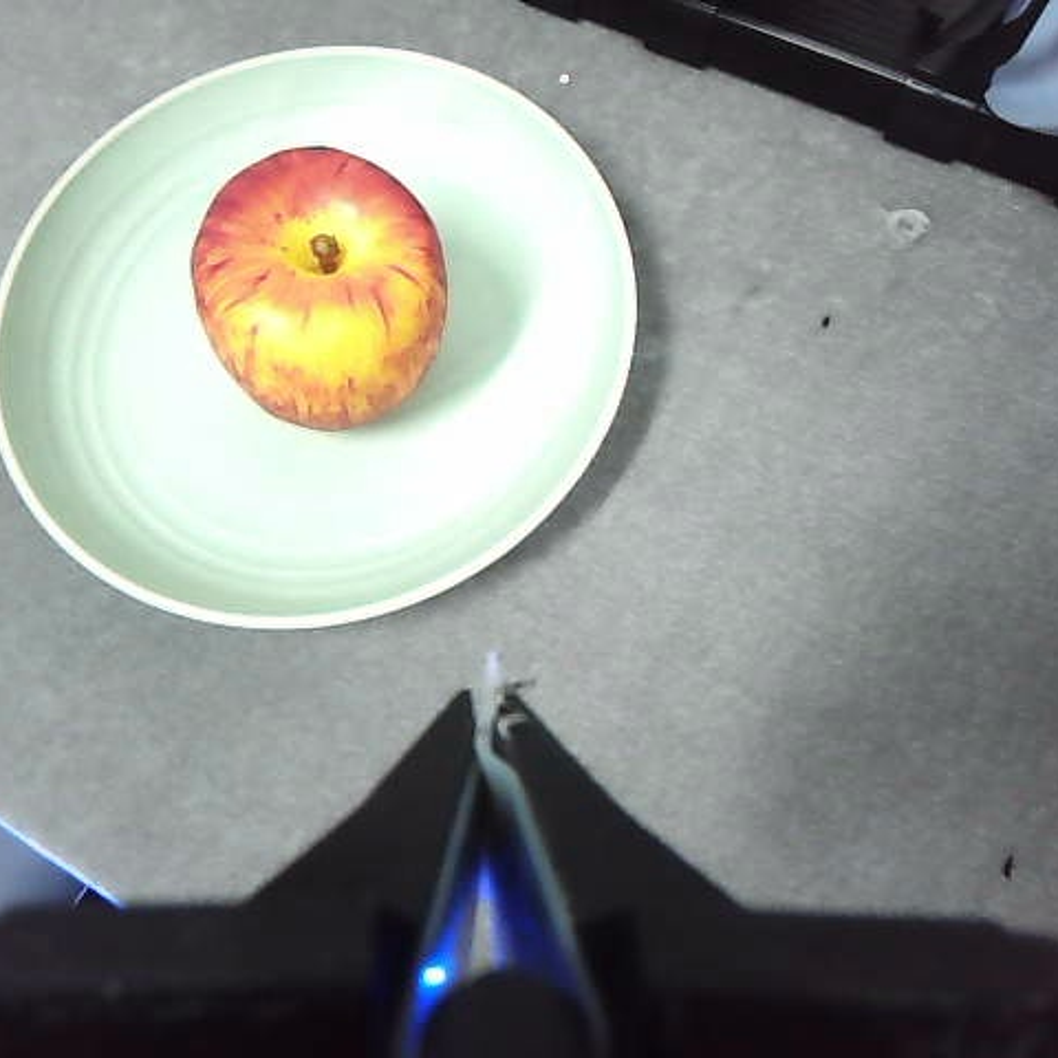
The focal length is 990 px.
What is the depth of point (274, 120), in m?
0.34
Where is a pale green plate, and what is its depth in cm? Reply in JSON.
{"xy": [219, 512], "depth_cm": 30.3}
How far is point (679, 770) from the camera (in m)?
0.28
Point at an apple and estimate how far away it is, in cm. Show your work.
Location: (318, 254)
Endpoints: (261, 160), (387, 413)
Apparent span = sqrt((387 - 261)^2 + (413 - 160)^2) = 283 px
Real span: about 7.4 cm
Distance from the camera = focal length * real span / apparent span = 990 * 7.4 / 283 = 25.9 cm
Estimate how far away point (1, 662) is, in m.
0.30
